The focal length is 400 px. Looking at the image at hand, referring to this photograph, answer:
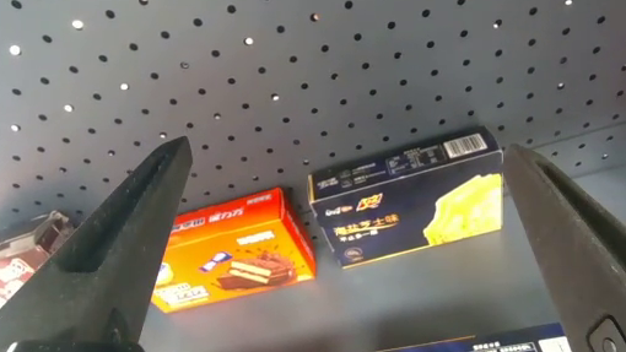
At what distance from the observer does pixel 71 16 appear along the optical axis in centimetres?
26.5

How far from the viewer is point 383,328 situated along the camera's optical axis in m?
0.353

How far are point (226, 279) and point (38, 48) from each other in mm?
253

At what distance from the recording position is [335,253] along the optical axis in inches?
15.42

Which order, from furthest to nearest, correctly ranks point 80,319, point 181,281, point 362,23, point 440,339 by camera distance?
point 181,281, point 440,339, point 362,23, point 80,319

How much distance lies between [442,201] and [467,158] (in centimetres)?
4.7

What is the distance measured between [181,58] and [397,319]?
281 millimetres

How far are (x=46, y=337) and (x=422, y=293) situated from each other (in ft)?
1.111

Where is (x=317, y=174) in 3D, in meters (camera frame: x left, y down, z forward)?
(-0.004, -0.002, 0.367)

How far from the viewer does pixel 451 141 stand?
0.340 m

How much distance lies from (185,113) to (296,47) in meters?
0.105

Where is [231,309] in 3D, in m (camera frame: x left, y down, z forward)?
(0.085, 0.139, 0.416)

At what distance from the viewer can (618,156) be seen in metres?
0.374

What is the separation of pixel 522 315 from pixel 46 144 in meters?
0.419

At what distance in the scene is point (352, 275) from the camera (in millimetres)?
400

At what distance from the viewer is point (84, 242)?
0.275ft

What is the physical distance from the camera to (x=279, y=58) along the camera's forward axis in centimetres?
29.6

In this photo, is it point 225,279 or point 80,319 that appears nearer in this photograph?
point 80,319

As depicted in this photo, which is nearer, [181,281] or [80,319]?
[80,319]

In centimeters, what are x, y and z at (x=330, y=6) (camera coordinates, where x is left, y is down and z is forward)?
(-1.2, -11.6, 27.3)

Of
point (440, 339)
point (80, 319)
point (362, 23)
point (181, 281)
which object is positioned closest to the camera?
point (80, 319)

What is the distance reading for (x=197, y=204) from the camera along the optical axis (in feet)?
1.287
